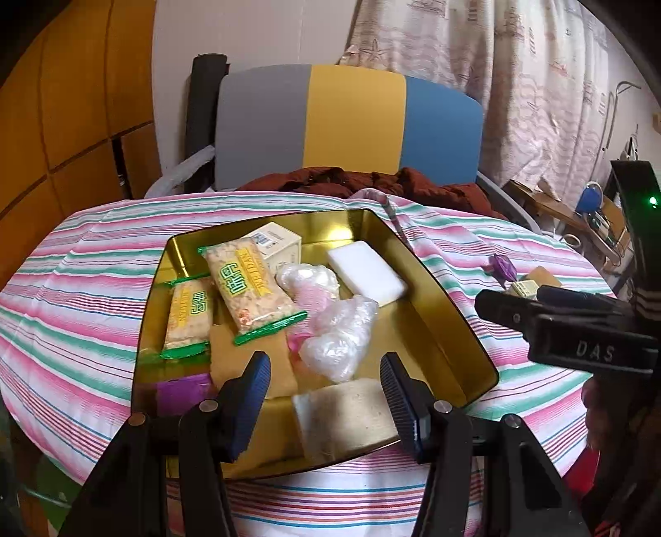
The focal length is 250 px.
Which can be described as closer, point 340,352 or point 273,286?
point 340,352

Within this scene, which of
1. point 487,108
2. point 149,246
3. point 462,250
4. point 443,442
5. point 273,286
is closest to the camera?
point 443,442

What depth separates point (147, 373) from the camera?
0.16 m

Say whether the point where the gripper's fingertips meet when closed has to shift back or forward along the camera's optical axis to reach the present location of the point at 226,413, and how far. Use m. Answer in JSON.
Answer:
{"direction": "back", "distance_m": 0.058}

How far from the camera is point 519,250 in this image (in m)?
0.43

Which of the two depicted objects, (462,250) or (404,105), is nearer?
(462,250)

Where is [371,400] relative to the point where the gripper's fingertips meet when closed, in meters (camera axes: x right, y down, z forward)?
(0.030, 0.037, 0.019)

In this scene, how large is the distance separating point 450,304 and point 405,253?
0.09 meters

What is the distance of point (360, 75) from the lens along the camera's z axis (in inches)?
28.26

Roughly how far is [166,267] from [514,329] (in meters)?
0.33

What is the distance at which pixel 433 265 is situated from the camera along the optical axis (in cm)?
33.5

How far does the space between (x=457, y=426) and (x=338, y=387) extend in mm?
105

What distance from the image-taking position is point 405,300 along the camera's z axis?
287 millimetres

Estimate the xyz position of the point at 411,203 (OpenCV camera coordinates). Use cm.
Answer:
(17.5, -17.2, 47.1)

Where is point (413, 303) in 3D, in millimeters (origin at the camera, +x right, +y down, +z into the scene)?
(101, 17, 279)

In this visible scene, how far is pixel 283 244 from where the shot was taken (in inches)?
10.54

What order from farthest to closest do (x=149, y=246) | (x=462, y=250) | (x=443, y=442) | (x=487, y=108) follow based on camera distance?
(x=487, y=108)
(x=462, y=250)
(x=149, y=246)
(x=443, y=442)

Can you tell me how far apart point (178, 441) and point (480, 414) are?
24.2 centimetres

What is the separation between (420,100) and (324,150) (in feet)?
1.49

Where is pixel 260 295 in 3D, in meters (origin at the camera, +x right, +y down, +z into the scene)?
(-0.050, 0.005, 0.194)

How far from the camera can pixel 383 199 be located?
48.1 centimetres

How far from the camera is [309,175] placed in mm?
663

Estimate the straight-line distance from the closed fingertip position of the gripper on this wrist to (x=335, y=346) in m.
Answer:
0.04

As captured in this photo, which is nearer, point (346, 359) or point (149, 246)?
point (346, 359)

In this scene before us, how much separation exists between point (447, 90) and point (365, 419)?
1186mm

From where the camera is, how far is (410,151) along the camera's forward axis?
2.829ft

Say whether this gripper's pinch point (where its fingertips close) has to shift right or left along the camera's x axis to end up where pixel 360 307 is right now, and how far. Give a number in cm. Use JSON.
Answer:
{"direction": "right", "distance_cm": 2.8}
